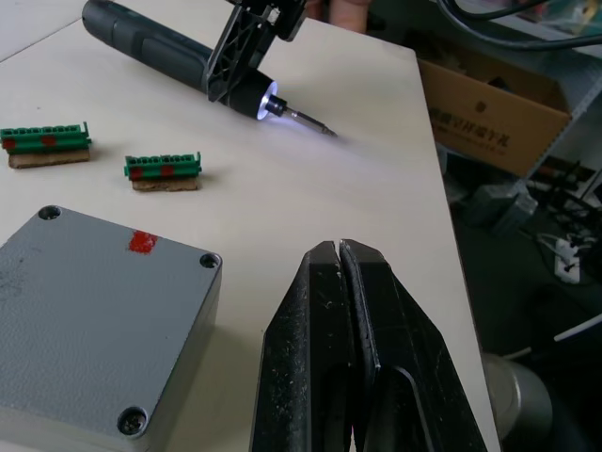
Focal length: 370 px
Operator: From where the camera sits, does the spot at (137, 88) lie nearer than the spot at (158, 427)?
Robot: No
Operator: I'd like to know which is nearer the camera: the spot at (20, 68) or the lid located at (89, 325).
Robot: lid located at (89, 325)
Operator: So how far is the spot at (7, 218) from the lid located at (89, 325)? I need it in millimeters. Digits only.
Robot: 124
Operator: Please report the distance between the lens and the spot at (228, 191). I need it in millimeters. Digits only.
Robot: 251
Operator: At what distance from the camera does the spot at (205, 196) appear? I need it in millimeters. Digits only.
Robot: 243
Operator: Between the spot at (137, 88) and the spot at (205, 196), what's the distance? I need it in millimeters. Digits only.
Robot: 137
